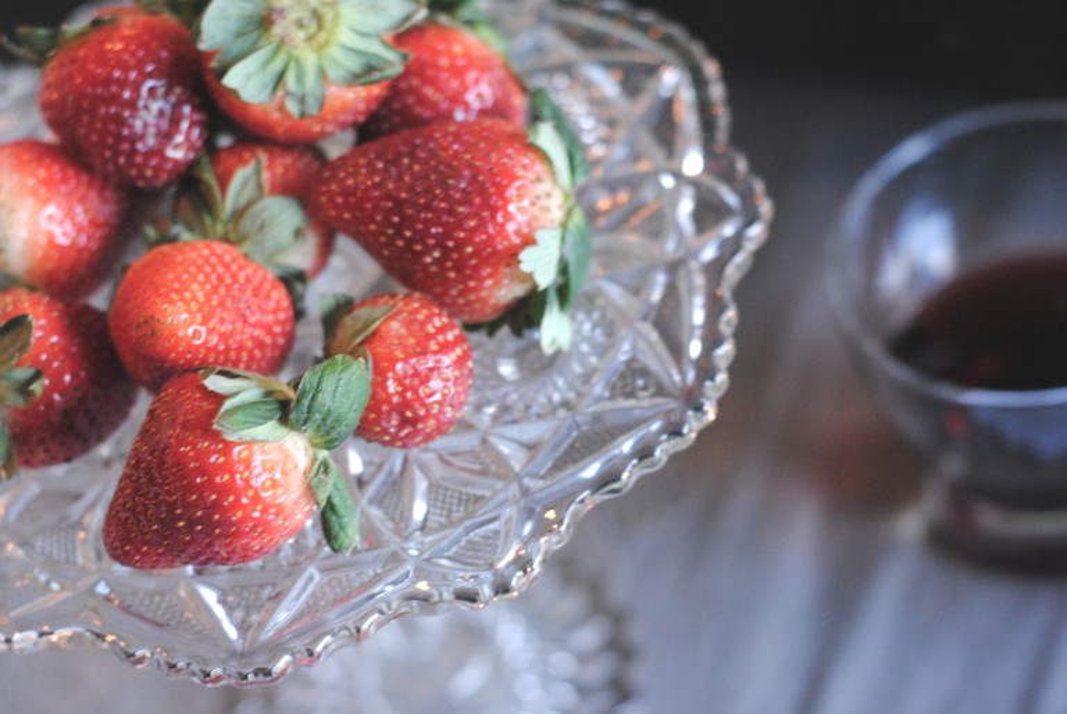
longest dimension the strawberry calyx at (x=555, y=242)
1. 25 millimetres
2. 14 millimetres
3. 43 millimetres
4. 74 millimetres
3

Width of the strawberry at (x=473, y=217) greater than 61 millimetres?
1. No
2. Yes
1

